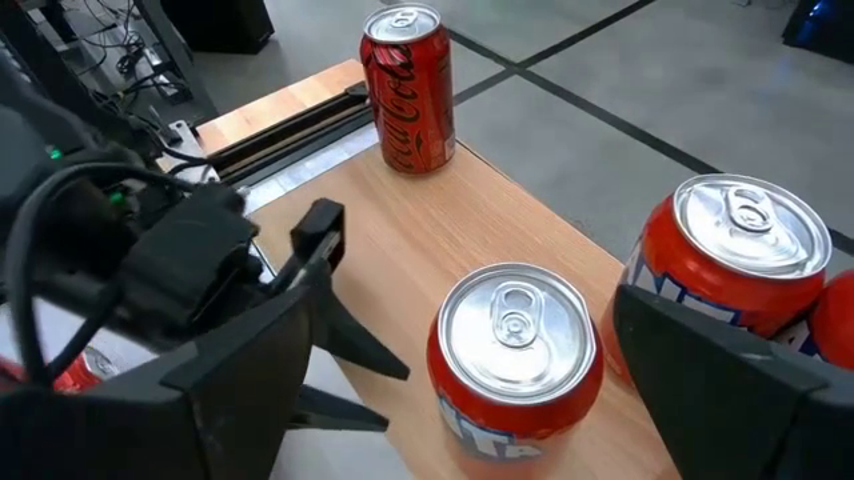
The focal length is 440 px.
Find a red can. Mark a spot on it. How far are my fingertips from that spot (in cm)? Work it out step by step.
Where the fingertips would meet: pixel (468, 313), depth ≈ 10.9 cm
Red can: pixel (404, 51), depth ≈ 28.6 cm
Ahead = object depth − fingertip depth = 28.6 − 10.9 = 17.7 cm
Right of the fingertips ≈ -2.4 cm
Down from the fingertips ≈ -14.3 cm
Total distance = √(ahead² + right² + down²) = √(17.7² + (-2.4)² + (-14.3)²) = 22.9 cm
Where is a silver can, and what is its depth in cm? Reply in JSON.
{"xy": [745, 220], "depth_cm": 16.7}
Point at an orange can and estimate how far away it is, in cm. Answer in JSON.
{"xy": [730, 255], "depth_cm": 16.2}
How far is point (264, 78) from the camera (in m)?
2.38
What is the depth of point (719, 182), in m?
0.18
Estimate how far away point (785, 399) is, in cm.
6.2
